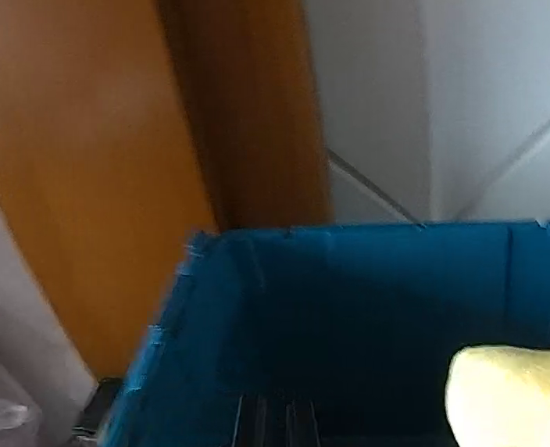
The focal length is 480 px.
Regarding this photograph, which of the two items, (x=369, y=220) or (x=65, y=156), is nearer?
(x=65, y=156)

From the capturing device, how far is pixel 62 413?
1.085m

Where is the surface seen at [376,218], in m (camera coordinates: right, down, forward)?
(0.139, -0.008, 0.651)

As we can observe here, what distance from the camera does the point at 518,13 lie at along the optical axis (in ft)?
1.524

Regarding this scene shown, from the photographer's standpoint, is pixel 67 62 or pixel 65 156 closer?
pixel 67 62

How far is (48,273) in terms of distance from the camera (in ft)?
1.970

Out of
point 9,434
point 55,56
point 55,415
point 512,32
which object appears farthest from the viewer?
point 55,415

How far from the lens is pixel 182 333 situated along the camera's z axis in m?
0.342

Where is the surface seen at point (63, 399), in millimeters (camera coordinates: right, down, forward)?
(-533, 428, 1063)

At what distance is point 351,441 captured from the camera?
53.5cm

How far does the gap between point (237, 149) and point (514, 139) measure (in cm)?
34.3

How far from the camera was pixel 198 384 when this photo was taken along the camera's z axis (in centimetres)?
34.8

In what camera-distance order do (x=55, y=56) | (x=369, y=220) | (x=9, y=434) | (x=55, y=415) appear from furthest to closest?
(x=55, y=415), (x=9, y=434), (x=369, y=220), (x=55, y=56)

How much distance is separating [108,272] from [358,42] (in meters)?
0.410

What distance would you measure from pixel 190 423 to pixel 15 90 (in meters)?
0.390

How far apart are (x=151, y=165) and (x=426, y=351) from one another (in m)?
0.339

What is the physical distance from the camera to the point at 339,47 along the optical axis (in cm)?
53.3

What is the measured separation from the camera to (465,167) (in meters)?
0.585

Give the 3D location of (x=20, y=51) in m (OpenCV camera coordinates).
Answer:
(-0.259, -0.186, 0.427)

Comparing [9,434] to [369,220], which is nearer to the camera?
[369,220]

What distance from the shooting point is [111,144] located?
18.75 inches

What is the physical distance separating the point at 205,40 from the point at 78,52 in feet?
0.413

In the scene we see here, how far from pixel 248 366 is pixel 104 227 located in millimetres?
239
